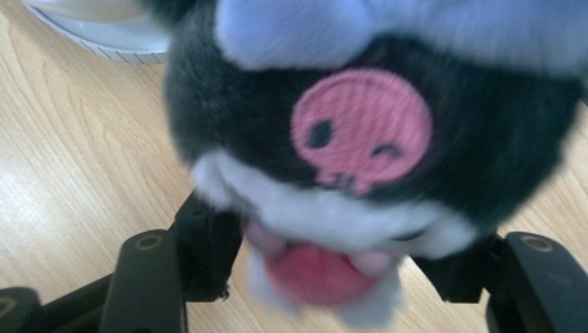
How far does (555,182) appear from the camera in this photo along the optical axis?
217mm

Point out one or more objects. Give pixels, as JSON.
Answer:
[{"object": "plush toy", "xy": [361, 132]}]

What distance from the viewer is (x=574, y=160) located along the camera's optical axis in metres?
0.22

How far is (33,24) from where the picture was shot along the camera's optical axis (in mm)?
184

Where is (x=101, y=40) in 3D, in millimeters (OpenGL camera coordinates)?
(-114, 75, -179)

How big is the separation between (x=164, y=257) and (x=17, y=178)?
18.2cm

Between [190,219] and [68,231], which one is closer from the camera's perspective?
[190,219]

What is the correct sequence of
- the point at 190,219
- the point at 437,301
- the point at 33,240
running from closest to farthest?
the point at 190,219 < the point at 33,240 < the point at 437,301

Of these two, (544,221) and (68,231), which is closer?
(68,231)

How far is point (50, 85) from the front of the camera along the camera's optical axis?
18.4cm

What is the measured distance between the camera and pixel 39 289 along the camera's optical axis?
0.592ft

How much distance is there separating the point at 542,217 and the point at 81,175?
0.31 metres

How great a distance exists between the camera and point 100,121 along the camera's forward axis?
0.610 ft

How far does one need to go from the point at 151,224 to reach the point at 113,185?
3.4 centimetres

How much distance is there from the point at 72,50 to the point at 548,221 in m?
0.34

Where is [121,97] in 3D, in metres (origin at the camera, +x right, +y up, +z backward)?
(-0.108, 0.043, -0.188)

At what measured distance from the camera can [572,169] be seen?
0.715 ft

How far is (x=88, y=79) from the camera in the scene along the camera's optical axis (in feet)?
0.61
